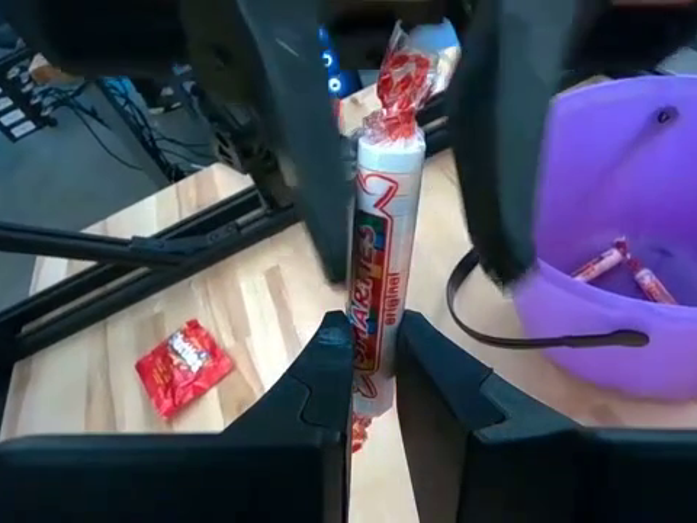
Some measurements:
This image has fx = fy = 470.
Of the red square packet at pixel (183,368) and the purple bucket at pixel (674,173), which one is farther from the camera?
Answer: the red square packet
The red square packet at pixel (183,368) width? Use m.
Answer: 0.075 m
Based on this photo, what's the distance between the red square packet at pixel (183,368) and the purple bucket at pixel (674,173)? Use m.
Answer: 0.415 m
